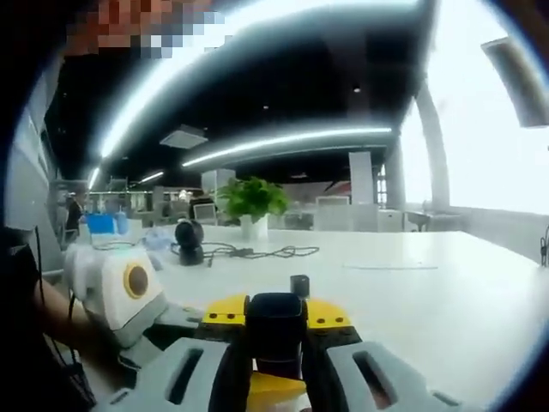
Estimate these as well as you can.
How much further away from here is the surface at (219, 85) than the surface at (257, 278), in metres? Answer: 1.74 m
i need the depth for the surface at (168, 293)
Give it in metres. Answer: 0.31 m
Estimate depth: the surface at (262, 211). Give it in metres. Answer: 0.87 m
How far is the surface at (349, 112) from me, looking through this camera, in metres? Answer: 3.02 m
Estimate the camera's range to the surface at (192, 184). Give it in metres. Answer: 4.84 m
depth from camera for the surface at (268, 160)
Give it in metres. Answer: 5.25 m
